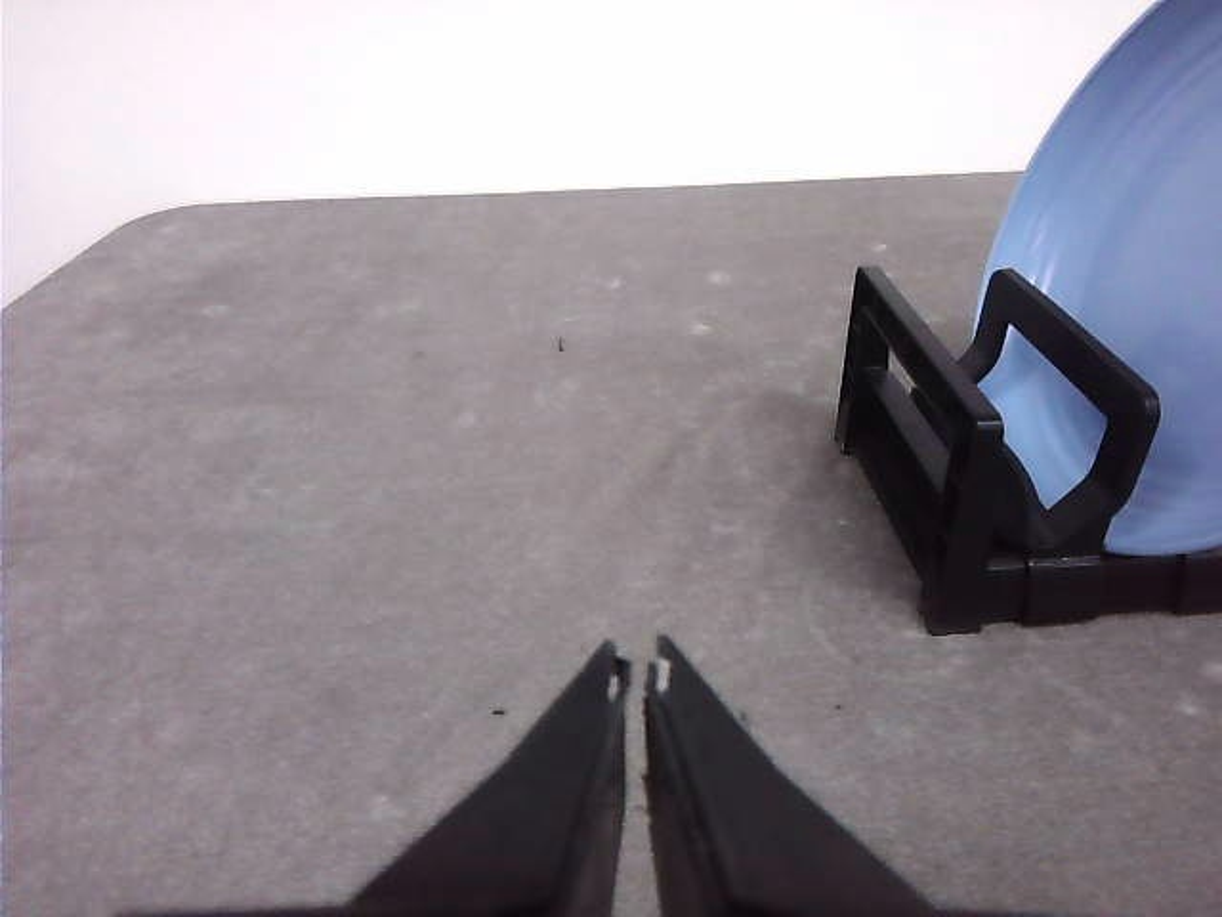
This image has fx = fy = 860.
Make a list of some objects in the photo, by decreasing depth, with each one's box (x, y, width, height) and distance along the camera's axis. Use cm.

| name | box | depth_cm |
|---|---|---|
| blue plate | [983, 0, 239, 554] | 34.1 |
| black dish rack | [834, 267, 388, 367] | 25.9 |

